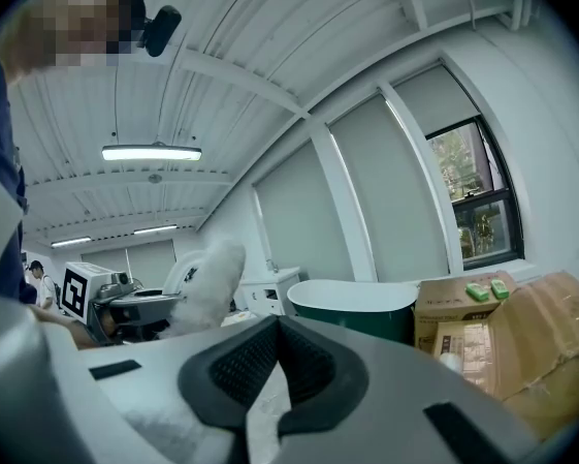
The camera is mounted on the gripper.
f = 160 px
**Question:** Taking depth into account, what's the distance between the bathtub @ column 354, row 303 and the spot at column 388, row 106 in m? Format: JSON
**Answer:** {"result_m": 2.11}

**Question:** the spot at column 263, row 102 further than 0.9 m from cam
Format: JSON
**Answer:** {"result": true}

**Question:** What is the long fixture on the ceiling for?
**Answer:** lighting the room

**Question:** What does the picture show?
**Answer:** A wide-angle view from a gripper in a white room, with a fluffy white object, a green and white tub and cardboard boxes beyond it.

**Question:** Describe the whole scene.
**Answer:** This is a bright indoor space with a white ribbed ceiling, long light fixtures and tall windows, most covered by pale blinds. A dark gripper is at the bottom, with a fluffy white object and a device bearing a black and white square marker to the left. A green tub with a white rim and some cardboard boxes are on the right, and a person in a cap is in the background at the far left.

